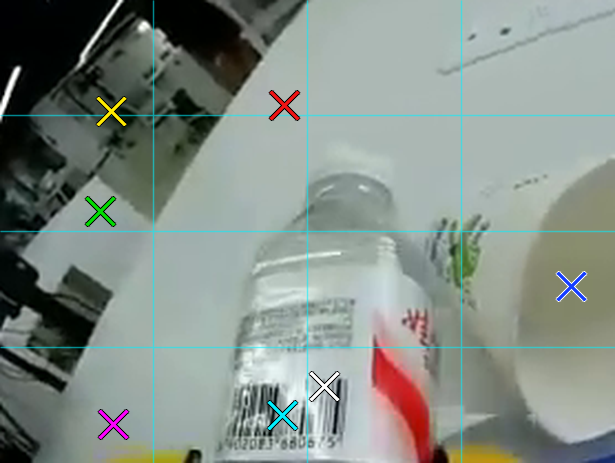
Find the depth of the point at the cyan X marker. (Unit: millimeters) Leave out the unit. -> 88
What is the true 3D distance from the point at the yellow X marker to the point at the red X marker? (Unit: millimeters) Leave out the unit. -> 4932
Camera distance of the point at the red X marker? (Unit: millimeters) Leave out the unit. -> 570
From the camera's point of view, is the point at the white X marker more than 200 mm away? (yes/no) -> No
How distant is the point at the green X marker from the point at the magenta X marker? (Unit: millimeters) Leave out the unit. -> 1729
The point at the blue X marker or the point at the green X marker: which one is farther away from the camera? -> point at the green X marker
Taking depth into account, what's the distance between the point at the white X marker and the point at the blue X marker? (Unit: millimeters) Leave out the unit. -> 64
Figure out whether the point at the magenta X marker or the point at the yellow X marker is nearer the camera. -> point at the magenta X marker
